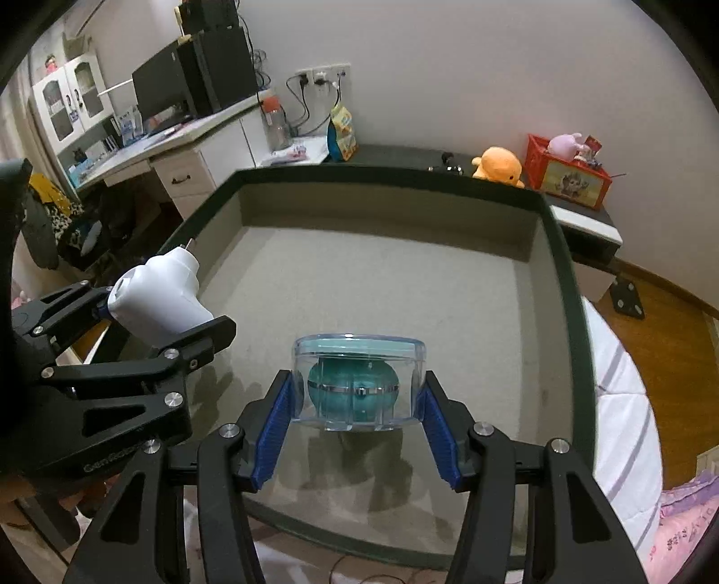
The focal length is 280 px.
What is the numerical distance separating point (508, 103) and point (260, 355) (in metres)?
1.155

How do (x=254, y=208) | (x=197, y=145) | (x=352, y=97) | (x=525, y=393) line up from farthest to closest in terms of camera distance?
1. (x=352, y=97)
2. (x=197, y=145)
3. (x=254, y=208)
4. (x=525, y=393)

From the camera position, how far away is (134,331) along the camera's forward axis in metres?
0.110

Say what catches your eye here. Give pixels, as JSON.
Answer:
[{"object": "clear round box", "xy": [358, 380]}]

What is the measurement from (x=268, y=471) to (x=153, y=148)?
1133 millimetres

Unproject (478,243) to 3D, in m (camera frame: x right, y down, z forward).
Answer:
(0.100, -0.053, 0.204)

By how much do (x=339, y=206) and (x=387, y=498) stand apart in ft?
0.704

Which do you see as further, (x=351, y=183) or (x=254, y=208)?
(x=254, y=208)

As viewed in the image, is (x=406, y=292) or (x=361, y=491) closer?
(x=361, y=491)

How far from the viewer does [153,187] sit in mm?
1660

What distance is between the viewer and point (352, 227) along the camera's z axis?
23.0 centimetres

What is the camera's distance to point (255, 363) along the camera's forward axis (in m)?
0.168

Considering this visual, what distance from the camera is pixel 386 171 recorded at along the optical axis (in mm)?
196

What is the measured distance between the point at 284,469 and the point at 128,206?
1939 mm

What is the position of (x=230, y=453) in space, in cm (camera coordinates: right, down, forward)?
(-3.5, 4.1, 6.5)

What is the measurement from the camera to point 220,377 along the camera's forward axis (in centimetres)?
16.4

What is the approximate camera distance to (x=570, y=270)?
119 millimetres

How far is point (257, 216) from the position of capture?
0.833 ft
